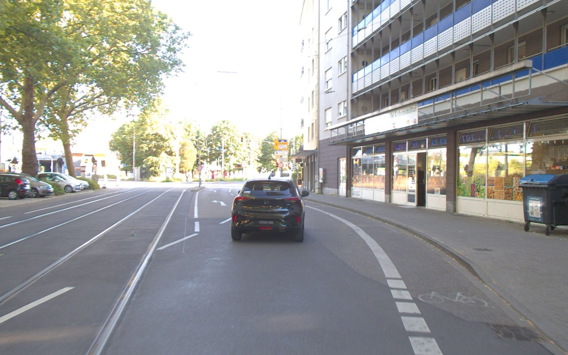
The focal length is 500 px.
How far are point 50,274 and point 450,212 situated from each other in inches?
586

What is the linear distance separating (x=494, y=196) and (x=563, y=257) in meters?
7.87

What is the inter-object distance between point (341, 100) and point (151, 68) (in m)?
19.1

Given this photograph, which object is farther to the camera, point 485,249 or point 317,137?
point 317,137

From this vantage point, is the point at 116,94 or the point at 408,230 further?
the point at 116,94

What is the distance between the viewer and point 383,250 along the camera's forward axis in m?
10.6

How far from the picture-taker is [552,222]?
1229cm

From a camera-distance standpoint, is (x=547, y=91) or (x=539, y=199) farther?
(x=547, y=91)

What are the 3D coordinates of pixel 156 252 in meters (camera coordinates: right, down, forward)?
(-2.52, 1.42, 9.94)

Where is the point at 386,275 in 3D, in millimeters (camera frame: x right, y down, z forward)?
(1633, 1482, 7944)

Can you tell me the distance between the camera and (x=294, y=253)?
992 cm

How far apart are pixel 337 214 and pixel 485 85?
24.1 feet

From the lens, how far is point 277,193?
11.0 meters

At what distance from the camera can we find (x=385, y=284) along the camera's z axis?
7.29 meters

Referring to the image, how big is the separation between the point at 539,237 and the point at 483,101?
185 inches

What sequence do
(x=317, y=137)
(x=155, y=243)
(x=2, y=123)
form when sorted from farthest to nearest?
(x=2, y=123)
(x=317, y=137)
(x=155, y=243)

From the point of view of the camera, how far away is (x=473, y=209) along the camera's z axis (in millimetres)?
17940

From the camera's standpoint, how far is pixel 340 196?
31981 mm

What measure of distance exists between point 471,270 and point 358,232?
212 inches

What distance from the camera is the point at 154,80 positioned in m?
44.1

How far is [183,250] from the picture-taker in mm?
10342

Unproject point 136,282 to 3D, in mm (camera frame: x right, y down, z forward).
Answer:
(-2157, 1457, 7332)

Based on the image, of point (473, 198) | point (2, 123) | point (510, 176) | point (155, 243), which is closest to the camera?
point (155, 243)
